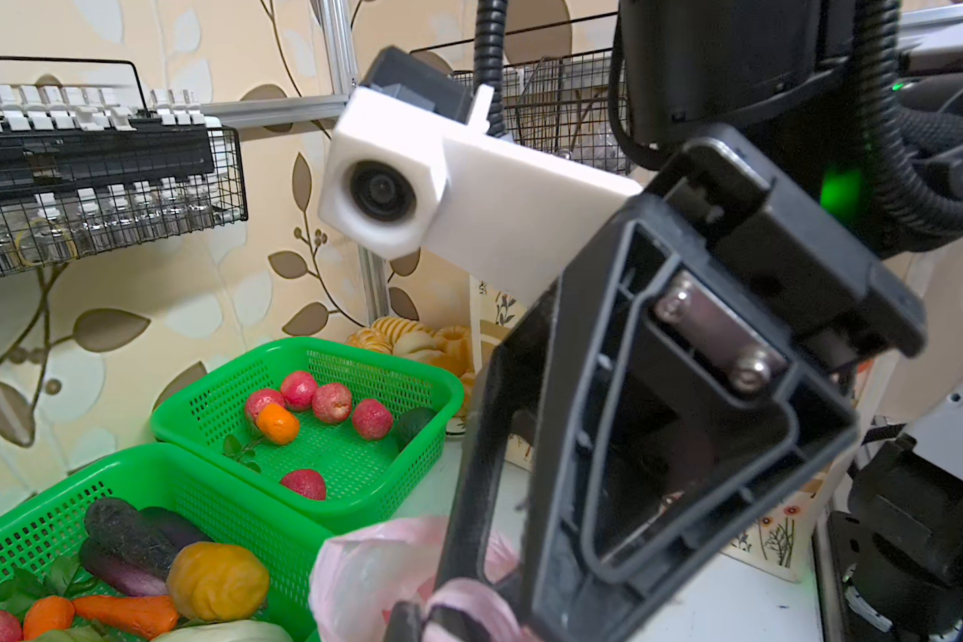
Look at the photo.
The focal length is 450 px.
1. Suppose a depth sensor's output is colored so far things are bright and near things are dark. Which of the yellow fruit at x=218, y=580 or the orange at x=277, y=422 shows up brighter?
the orange
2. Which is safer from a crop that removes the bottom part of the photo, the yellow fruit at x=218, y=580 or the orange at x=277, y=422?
the orange
